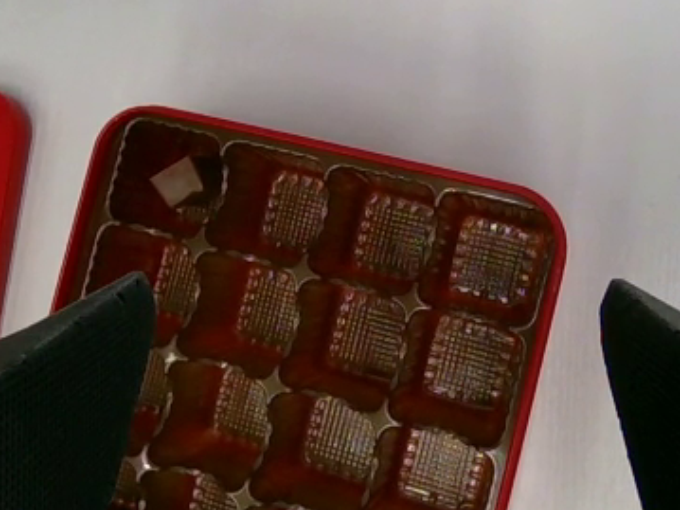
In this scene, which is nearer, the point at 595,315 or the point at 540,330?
the point at 540,330

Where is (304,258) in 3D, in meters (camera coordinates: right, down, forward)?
(-0.015, 0.001, 0.312)

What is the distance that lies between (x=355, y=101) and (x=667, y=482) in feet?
0.779

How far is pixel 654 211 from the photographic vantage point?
290 mm

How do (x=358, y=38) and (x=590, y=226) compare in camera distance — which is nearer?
(x=590, y=226)

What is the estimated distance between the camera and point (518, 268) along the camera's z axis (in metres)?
0.295

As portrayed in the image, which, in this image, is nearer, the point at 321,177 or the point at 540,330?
the point at 540,330

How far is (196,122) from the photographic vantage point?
0.283 m

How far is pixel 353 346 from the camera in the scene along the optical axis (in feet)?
1.017

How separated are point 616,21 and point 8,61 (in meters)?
0.290

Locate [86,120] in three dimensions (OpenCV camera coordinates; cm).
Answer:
(-12.1, -6.5, 35.9)

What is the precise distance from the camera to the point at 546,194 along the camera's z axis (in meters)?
0.301

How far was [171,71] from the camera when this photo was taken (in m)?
0.348

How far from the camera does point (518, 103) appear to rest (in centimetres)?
30.5

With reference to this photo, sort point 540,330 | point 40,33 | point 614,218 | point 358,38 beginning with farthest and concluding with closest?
point 40,33
point 358,38
point 614,218
point 540,330

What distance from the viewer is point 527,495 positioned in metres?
0.299

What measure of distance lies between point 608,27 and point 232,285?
19.1cm

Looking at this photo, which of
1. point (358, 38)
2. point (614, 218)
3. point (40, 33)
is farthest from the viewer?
point (40, 33)

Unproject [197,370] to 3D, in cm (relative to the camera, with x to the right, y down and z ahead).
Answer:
(-5.9, 4.8, 31.8)

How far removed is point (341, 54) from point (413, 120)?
0.045 metres

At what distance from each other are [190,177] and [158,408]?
97mm

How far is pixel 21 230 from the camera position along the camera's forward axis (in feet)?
1.199

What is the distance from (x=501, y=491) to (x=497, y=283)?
8.3 centimetres
